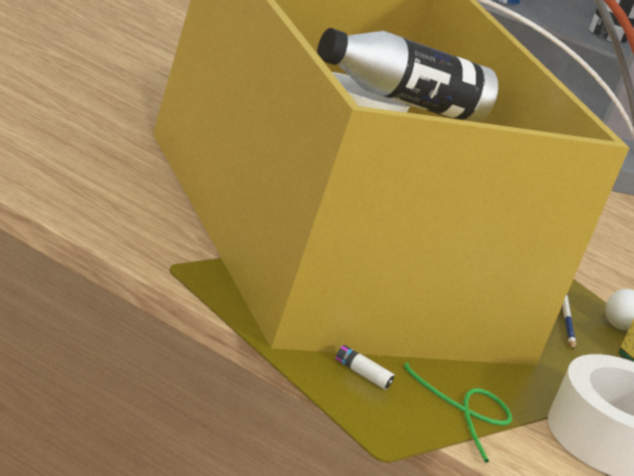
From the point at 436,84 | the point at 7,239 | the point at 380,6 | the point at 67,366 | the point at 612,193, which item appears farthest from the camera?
the point at 7,239

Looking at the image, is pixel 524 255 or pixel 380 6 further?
pixel 380 6

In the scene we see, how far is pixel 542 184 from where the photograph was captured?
133.6 cm

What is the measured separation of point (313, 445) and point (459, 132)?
4.487 feet

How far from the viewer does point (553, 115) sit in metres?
1.437

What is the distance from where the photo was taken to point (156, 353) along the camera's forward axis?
267.7 cm

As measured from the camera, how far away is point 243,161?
1.414 meters

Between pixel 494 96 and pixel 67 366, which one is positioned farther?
pixel 67 366

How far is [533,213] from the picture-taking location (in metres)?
1.349

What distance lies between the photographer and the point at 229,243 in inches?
56.14

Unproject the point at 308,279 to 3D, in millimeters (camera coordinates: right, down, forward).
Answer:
(-7, 33, 1304)

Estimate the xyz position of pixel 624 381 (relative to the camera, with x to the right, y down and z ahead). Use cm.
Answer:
(26.2, 12.2, 138.3)

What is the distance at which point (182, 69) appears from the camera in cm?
156.7

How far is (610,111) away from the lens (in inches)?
106.33

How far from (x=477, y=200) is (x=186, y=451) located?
1235 mm

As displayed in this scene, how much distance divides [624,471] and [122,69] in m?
0.740

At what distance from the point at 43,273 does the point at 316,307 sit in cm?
154.7
